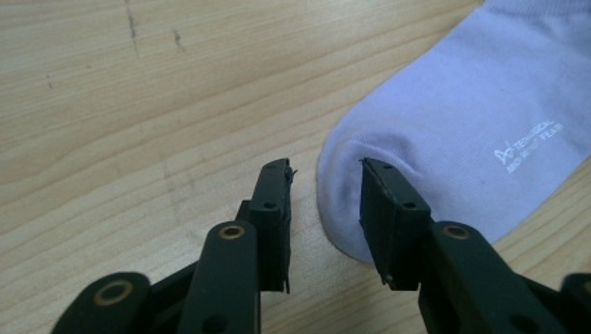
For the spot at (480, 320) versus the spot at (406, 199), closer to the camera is the spot at (480, 320).
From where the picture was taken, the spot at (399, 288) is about 0.078 m away.
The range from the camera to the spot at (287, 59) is 0.150 m.
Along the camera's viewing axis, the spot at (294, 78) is 0.145 m out.
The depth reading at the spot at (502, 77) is 0.143 m.
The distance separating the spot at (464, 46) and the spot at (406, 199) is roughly 0.114 m.
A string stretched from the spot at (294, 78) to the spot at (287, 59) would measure 0.012 m.
